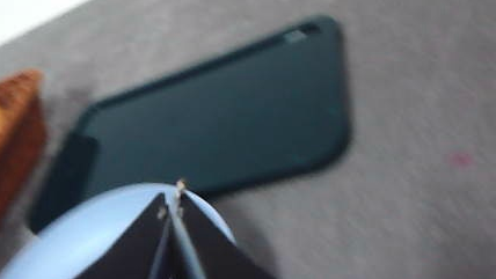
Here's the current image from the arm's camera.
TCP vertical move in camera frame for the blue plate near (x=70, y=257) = down
